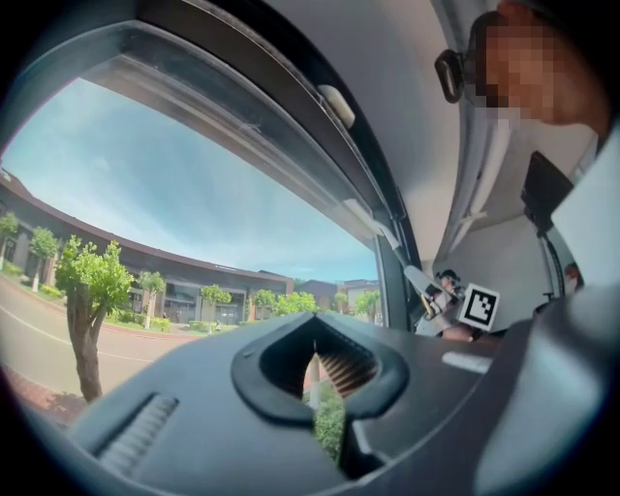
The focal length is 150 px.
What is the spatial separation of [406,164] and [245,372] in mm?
567

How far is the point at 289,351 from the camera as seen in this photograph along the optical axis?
0.076 metres

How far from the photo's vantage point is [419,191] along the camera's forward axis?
1.600ft

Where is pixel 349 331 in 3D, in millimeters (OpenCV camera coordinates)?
(22, 51, 79)

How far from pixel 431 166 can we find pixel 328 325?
1.880ft

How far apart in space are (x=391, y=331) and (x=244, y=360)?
0.080m

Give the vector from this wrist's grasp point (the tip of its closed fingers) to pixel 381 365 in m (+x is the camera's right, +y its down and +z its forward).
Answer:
(0.022, -0.002, -0.061)

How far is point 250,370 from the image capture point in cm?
4.7

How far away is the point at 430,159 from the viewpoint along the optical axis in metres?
0.347

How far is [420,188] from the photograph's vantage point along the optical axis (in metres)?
0.473

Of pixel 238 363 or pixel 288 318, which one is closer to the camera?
pixel 238 363

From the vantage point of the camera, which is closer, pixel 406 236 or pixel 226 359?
pixel 226 359

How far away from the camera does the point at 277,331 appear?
0.258 ft

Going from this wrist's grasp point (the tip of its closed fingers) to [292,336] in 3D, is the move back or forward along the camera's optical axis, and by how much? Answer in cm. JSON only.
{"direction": "back", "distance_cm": 3.0}

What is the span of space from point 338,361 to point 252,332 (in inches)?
2.27

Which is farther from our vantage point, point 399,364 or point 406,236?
point 406,236

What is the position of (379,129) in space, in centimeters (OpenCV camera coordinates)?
(17.3, -29.9, 29.6)

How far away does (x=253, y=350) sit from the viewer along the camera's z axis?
6.0 cm

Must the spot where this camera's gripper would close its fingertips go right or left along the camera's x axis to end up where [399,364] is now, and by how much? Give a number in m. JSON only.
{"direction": "right", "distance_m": 0.030}

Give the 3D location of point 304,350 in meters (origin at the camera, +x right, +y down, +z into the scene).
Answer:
(-0.005, 0.073, 0.090)

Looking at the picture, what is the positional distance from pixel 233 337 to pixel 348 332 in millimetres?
65

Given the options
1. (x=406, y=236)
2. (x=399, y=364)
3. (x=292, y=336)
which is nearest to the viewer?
(x=399, y=364)

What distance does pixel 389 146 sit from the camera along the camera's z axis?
0.339 meters

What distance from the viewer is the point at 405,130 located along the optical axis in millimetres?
283

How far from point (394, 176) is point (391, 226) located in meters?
0.175

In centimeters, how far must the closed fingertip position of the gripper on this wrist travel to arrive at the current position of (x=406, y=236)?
45.2

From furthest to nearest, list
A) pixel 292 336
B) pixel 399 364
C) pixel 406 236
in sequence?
pixel 406 236 > pixel 292 336 > pixel 399 364
